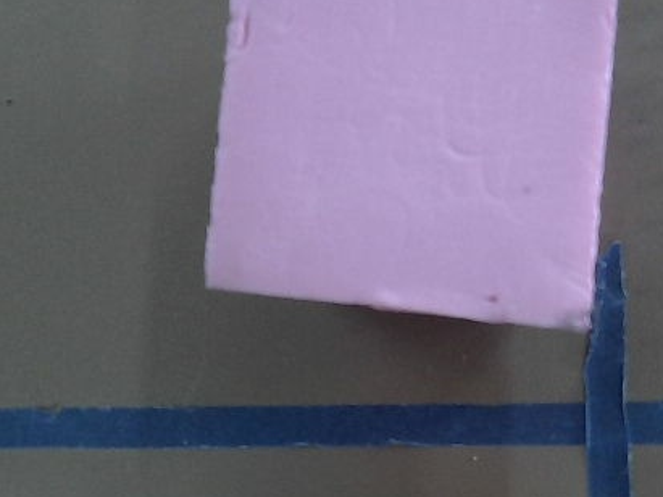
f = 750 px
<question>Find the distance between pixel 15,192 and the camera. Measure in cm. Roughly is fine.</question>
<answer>20 centimetres.</answer>
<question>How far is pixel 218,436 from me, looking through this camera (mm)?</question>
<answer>192 millimetres.</answer>
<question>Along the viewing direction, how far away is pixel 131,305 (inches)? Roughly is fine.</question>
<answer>8 inches.</answer>
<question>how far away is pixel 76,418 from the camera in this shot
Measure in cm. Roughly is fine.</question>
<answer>20 centimetres.</answer>
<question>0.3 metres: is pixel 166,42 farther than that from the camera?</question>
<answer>No.</answer>
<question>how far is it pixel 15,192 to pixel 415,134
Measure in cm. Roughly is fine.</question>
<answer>12 centimetres.</answer>
